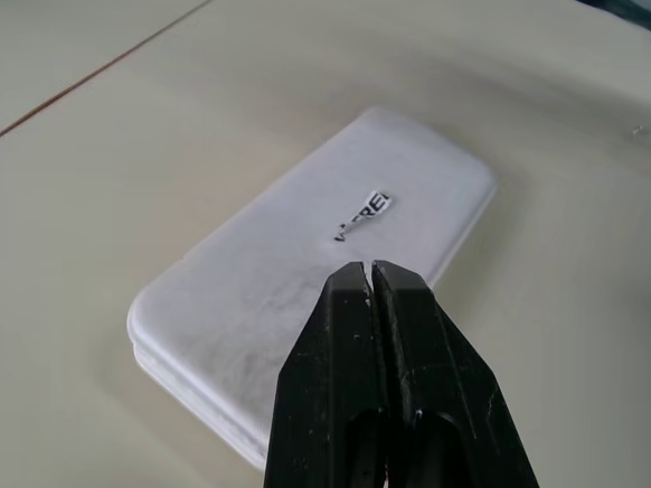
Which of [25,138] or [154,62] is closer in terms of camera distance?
[25,138]

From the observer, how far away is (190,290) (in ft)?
0.55

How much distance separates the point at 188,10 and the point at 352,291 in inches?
13.12

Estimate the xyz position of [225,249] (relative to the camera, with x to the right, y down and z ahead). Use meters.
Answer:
(-0.041, 0.002, 0.182)

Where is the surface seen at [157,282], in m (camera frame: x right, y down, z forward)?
(-0.063, 0.015, 0.167)

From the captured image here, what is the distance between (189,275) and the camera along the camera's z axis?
0.562 ft

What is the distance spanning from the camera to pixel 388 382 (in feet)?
0.22

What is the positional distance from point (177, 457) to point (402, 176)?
164 mm

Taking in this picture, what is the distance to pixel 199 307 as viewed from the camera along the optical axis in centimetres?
16.5

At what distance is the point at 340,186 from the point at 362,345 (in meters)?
0.16

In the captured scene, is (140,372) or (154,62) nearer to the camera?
(140,372)

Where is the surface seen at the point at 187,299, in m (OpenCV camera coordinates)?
(-0.052, 0.021, 0.166)

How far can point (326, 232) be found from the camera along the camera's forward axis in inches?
7.84

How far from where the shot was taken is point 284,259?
0.19 meters

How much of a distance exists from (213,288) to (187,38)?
0.723ft

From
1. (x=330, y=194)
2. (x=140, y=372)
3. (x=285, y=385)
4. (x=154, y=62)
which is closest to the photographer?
(x=285, y=385)

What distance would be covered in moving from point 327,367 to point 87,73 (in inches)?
10.93

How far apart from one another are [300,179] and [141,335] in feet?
0.33

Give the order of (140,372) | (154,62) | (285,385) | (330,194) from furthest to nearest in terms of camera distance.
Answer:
(154,62) → (330,194) → (140,372) → (285,385)

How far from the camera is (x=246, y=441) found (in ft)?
0.49

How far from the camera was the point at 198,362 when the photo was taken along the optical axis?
155mm

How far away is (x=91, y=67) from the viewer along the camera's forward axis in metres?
0.27
